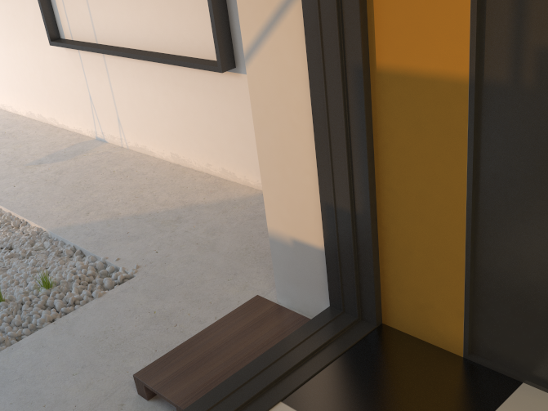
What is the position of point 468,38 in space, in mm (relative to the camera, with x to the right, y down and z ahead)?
(551, -471, 2141)

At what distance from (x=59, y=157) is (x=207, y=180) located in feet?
4.68

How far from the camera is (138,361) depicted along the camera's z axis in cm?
304

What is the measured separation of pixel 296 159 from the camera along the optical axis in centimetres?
286

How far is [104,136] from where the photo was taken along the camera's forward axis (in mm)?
5610

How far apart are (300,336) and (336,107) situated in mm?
916

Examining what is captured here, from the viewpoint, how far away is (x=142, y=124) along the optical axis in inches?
202

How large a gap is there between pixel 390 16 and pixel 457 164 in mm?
502

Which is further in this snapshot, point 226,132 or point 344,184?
point 226,132

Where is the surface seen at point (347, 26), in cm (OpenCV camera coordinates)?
(23, -57, 238)

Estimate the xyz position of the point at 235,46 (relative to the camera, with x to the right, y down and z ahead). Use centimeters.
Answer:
(-22, -88, 412)

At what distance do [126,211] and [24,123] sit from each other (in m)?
2.41

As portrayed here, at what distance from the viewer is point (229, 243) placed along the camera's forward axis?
3907 millimetres

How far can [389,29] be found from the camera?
232 cm

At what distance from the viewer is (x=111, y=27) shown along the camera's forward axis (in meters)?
4.89

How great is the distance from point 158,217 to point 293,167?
5.29ft

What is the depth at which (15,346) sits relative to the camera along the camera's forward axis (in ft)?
10.7

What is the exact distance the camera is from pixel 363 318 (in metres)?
2.90

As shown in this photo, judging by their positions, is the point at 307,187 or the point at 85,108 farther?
the point at 85,108

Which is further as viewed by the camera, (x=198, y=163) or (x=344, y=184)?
(x=198, y=163)

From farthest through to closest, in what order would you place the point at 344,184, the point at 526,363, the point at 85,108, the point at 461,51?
the point at 85,108 > the point at 344,184 > the point at 526,363 > the point at 461,51

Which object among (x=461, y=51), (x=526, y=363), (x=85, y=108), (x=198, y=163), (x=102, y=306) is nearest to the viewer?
(x=461, y=51)

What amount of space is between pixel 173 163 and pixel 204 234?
1140 millimetres
